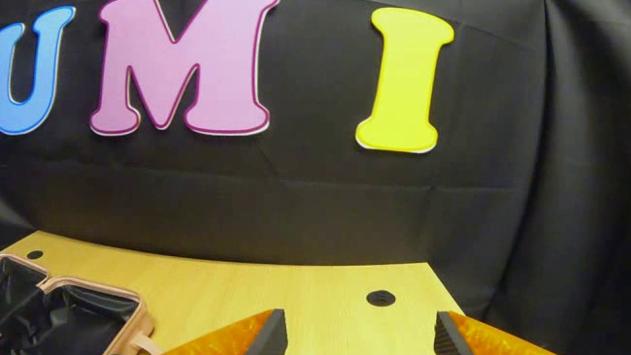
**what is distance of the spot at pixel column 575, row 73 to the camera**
51.2 cm

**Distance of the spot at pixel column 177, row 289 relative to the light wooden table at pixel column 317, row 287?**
28.1 cm

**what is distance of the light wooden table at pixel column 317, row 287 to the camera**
57.7 cm

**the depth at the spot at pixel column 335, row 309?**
50.5 cm

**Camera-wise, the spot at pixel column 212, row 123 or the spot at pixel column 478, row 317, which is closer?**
the spot at pixel column 212, row 123

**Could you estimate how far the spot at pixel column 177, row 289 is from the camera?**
53.2 cm

